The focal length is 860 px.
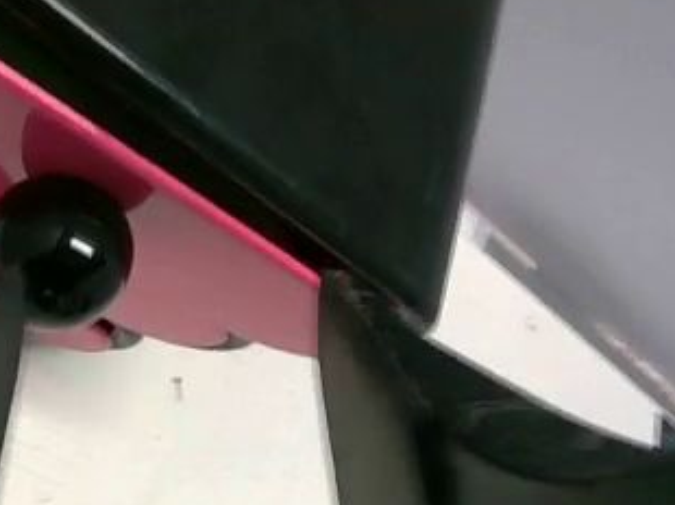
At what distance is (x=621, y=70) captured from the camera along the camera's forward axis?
42.3cm

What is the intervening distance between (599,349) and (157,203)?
1.899 feet

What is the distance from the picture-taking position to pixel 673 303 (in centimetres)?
64.1

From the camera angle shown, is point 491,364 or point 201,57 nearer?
point 201,57

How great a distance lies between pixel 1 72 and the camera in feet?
0.43

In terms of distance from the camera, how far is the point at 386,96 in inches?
7.63

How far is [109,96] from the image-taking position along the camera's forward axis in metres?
0.14

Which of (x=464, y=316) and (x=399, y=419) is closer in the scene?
(x=399, y=419)

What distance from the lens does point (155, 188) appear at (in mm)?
154

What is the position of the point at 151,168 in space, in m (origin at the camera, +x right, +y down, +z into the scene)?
(-0.034, -0.015, 0.151)

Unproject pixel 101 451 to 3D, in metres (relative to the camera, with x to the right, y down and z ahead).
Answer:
(-0.095, 0.080, 0.340)

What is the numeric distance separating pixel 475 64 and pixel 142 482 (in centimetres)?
22.6

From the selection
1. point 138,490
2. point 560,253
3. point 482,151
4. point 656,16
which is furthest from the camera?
point 560,253

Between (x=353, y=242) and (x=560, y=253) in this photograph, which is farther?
(x=560, y=253)

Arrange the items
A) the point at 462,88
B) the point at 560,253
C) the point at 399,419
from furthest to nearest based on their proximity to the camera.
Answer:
1. the point at 560,253
2. the point at 462,88
3. the point at 399,419

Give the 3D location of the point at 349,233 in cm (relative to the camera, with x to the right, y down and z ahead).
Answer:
(0.2, -0.4, 18.1)

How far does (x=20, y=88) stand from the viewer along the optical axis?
0.13m

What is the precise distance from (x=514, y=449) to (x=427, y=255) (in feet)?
0.41

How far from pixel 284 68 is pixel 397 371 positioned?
89 mm

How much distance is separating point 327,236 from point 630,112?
12.58 inches

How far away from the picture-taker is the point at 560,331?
0.64 metres

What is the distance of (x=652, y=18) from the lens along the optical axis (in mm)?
388

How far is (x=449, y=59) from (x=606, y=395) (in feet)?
1.72
